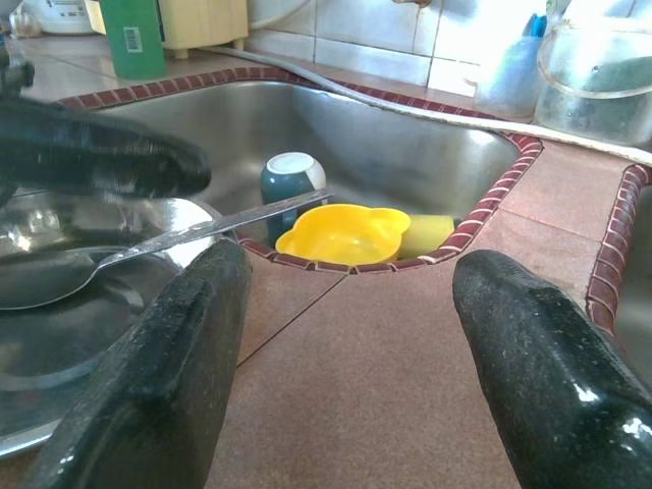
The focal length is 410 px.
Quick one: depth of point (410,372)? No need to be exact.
16 cm
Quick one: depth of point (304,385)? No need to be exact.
15 cm
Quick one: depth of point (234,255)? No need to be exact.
10 cm
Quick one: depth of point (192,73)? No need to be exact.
54 cm
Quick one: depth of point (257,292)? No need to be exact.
19 cm
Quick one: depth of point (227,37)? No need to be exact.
63 cm
